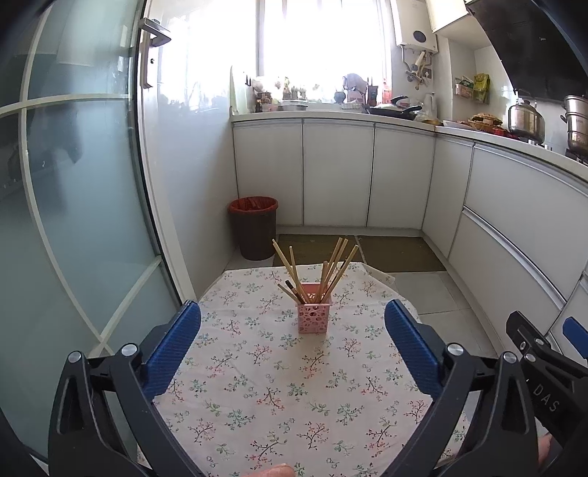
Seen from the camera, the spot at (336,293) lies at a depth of 62.4 cm.
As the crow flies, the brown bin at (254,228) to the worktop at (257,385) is 84.6 cm.
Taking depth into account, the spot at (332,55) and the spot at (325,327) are 195.2 cm apart.
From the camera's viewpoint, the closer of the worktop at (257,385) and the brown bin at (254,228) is the worktop.
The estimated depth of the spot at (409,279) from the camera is 105.8 cm.
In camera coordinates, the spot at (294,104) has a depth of 144.0 cm.
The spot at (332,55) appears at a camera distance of 138.3 cm.
